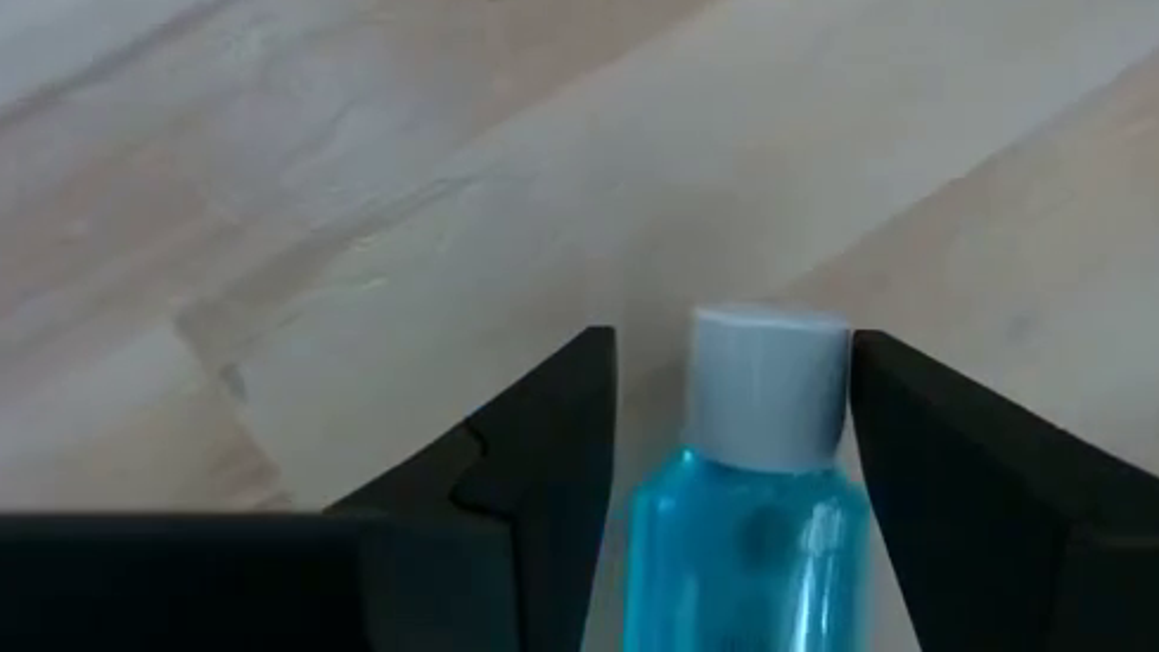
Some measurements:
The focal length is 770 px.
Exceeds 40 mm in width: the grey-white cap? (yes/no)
no
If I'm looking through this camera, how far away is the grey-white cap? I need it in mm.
96 mm
